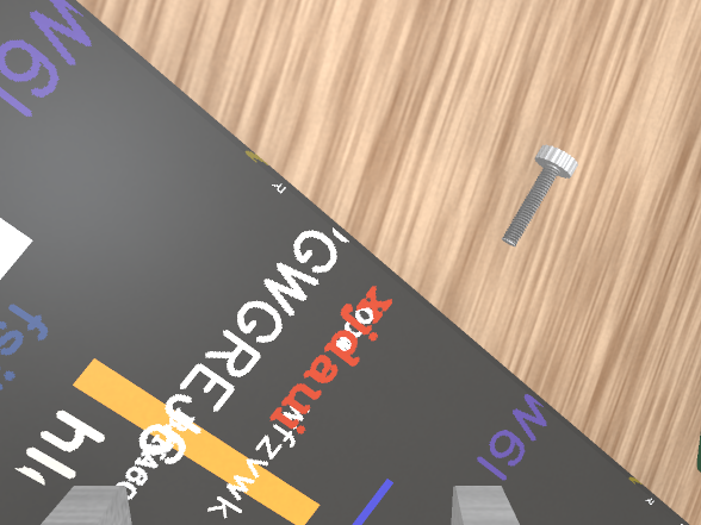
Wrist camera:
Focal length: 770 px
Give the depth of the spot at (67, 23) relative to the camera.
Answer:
0.096 meters
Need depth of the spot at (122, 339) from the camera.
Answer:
0.105 meters
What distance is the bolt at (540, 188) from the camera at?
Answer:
0.135 meters
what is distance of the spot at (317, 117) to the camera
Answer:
0.124 meters
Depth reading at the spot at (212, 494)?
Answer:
0.114 meters
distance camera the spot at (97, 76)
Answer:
0.098 meters
